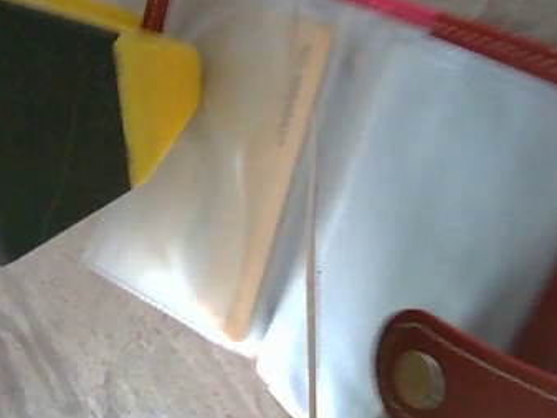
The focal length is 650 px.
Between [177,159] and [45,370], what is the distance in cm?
15.0

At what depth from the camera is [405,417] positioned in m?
0.107

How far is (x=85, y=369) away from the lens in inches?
10.22

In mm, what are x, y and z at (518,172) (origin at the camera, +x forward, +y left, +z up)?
(123, -46, 7)

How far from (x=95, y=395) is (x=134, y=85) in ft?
0.509

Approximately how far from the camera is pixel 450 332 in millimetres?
102

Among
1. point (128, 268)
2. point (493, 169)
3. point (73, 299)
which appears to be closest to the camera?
point (493, 169)

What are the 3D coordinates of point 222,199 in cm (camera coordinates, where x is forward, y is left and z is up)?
(17.5, 1.5, 0.2)

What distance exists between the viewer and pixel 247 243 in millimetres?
169

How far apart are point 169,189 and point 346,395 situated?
80mm

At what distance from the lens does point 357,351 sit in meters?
0.148

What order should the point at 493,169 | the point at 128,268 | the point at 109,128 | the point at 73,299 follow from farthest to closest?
the point at 73,299
the point at 128,268
the point at 109,128
the point at 493,169

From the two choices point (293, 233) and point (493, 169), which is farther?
point (293, 233)

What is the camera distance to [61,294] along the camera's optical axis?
0.877 ft

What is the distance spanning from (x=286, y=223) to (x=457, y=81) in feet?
0.181

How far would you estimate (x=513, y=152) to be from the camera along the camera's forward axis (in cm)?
12.3

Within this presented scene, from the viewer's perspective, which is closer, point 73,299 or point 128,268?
point 128,268

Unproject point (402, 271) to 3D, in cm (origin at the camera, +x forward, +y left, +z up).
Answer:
(14.2, -2.8, -1.4)

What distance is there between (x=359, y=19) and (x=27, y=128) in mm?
76

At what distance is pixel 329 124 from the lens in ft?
0.505

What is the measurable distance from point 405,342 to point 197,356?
0.378ft

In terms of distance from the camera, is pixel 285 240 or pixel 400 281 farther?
pixel 285 240

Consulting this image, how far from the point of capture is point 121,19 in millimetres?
196
